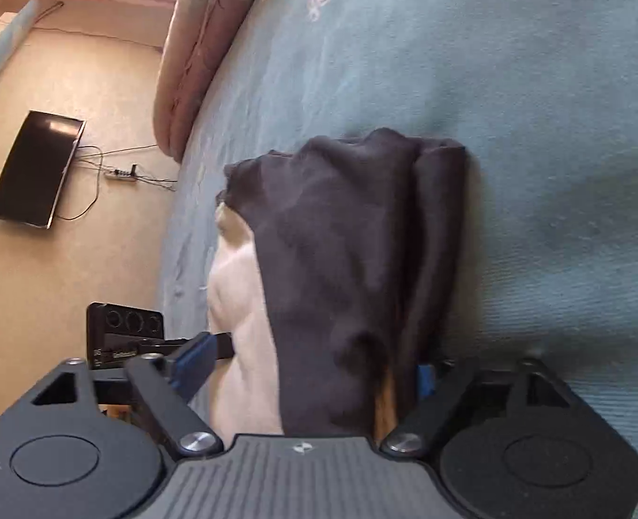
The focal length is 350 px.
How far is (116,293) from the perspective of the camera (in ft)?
5.594

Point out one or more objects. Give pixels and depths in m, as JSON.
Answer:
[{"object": "pink floral quilt", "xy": [211, 20], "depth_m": 0.802}]

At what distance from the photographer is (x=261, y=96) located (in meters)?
0.437

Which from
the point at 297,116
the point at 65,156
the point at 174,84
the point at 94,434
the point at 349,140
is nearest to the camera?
the point at 94,434

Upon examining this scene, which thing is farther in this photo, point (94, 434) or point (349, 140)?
point (349, 140)

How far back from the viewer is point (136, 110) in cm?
198.9

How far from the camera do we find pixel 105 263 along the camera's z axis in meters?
1.708

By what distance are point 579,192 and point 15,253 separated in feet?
7.262

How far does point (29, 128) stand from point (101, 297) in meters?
1.167

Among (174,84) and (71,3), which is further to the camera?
(71,3)

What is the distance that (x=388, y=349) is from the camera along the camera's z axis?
0.109 m

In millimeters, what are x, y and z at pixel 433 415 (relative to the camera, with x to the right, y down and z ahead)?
(24, 32, 65)

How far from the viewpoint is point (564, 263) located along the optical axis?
0.088 m

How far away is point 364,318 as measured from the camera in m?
0.116

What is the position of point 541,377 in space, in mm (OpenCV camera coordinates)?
(59, 31, 76)

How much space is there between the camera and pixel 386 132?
0.494 ft

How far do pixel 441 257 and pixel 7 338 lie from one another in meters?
2.126

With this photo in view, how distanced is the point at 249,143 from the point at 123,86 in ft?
7.384
